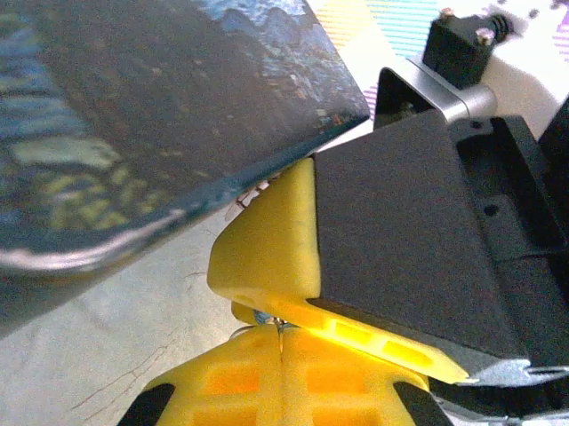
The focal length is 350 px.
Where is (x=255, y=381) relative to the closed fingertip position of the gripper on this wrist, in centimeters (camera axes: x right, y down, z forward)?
(-0.5, -0.3, -2.5)

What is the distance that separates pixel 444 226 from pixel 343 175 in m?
0.022

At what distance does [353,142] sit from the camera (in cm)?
7.8

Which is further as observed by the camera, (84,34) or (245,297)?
(245,297)

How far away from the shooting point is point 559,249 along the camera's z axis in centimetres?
6.2

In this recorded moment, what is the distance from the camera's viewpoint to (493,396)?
0.090 metres

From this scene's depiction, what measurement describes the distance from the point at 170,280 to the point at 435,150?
96 mm

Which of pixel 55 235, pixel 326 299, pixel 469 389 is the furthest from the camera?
pixel 469 389

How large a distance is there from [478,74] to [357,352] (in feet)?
0.338

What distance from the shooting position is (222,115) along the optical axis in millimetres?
61

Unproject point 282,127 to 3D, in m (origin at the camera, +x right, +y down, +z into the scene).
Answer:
(0.001, -0.018, 0.071)

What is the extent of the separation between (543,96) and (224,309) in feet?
0.431

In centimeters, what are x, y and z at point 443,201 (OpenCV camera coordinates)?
(3.1, -0.2, 6.5)

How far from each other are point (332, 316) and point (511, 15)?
0.120 meters

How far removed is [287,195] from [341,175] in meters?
0.012

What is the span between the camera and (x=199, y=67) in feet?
0.200

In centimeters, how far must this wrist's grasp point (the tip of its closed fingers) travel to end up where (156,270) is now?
5.6

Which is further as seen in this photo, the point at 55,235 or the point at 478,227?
the point at 478,227

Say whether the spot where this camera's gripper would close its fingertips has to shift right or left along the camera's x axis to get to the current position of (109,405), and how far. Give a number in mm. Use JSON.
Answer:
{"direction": "left", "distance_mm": 46}

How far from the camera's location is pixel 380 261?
61 millimetres

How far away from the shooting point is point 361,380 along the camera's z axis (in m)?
0.068

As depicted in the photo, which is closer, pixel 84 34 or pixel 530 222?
pixel 84 34

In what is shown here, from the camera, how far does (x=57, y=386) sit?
8.5 cm

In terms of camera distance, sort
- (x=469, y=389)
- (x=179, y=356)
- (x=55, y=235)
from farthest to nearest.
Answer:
(x=179, y=356) > (x=469, y=389) > (x=55, y=235)

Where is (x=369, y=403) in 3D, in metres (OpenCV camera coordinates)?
(0.015, 0.032, 0.059)

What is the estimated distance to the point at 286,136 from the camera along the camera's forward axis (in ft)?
0.233

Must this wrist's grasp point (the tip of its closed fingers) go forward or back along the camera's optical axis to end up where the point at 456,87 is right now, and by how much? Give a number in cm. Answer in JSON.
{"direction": "forward", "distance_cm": 2.9}
